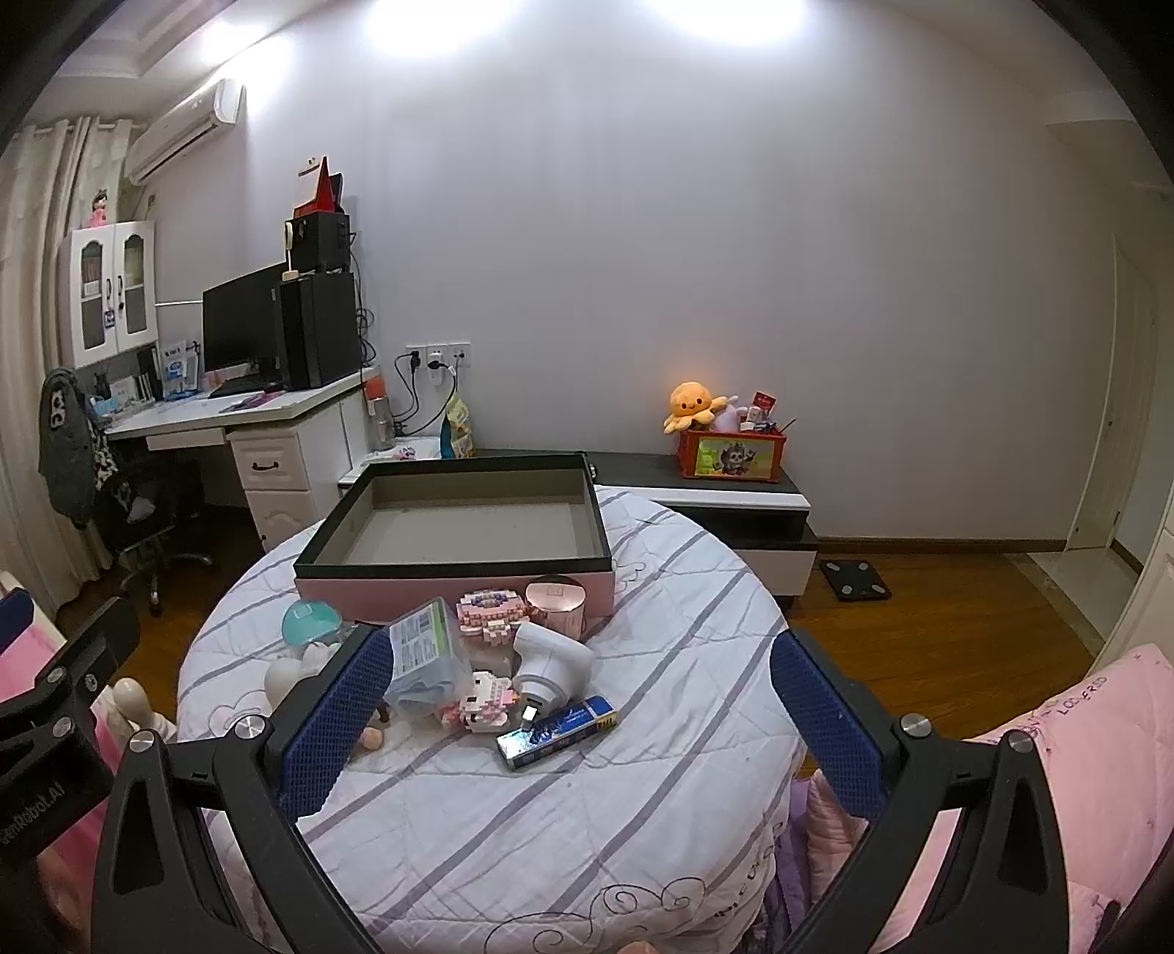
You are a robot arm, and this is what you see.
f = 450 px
To land on the pink brick model located at (491, 614), should the striped white cloth located at (642, 833) move up or down on screen?
up

Is a gripper opening of 9 cm wide enough to fit around the pink brick model located at (491, 614)?
yep

Hey, can you tell me whether the striped white cloth located at (642, 833) is closer to the camera or farther from it than the pink brick model located at (491, 614)?
closer

